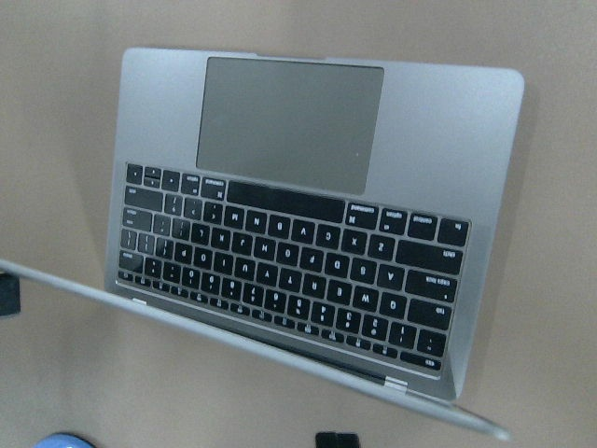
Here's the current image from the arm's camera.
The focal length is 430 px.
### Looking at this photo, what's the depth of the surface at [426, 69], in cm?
27.5cm

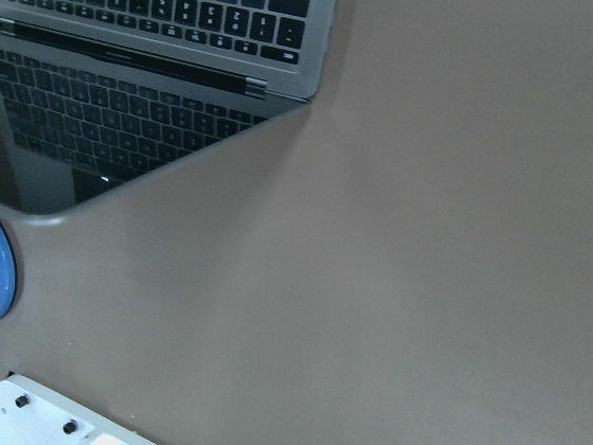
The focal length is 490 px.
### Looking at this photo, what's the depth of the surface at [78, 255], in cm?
42.7cm

